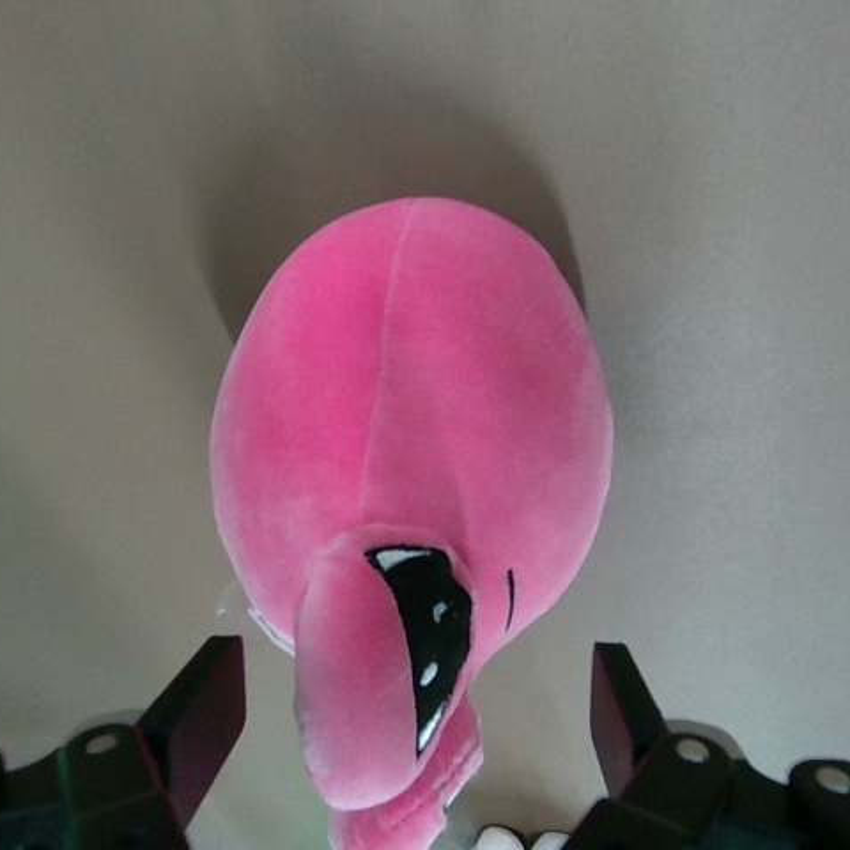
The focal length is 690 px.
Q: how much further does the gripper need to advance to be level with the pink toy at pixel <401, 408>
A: 0.023 meters
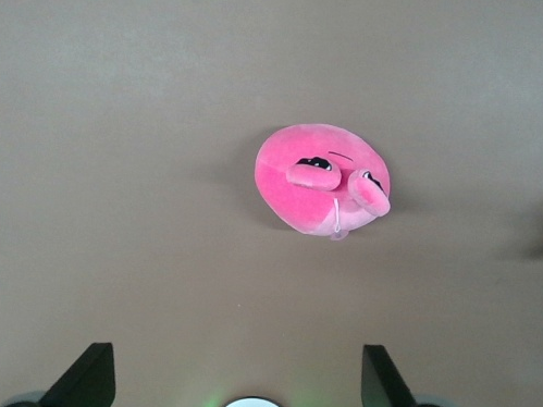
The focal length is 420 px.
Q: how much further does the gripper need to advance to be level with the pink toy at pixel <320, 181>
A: 0.312 meters
